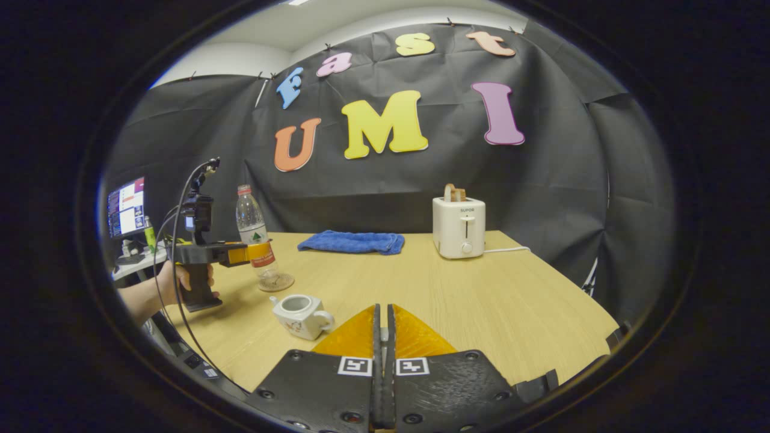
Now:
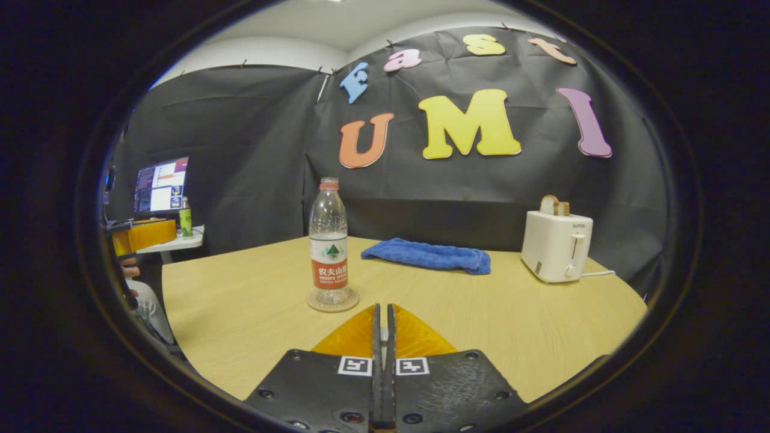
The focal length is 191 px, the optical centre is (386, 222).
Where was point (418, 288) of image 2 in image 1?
[338, 268]
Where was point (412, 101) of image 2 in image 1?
[337, 106]
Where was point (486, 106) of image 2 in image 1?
[400, 107]
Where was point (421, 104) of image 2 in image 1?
[344, 109]
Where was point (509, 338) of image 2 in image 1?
[400, 299]
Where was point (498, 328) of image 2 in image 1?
[393, 292]
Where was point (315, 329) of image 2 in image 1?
[266, 303]
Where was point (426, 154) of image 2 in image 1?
[347, 154]
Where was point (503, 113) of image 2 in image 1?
[415, 113]
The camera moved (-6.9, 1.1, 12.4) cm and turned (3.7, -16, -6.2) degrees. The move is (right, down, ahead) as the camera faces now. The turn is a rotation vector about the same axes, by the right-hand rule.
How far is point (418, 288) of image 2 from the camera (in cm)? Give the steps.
Same point in image 1: (338, 268)
Lens distortion: too large to triangulate
Depth ≈ 35.1 cm
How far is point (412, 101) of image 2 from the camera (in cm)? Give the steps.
Same point in image 1: (337, 106)
Lens distortion: too large to triangulate
Depth ≈ 68.8 cm
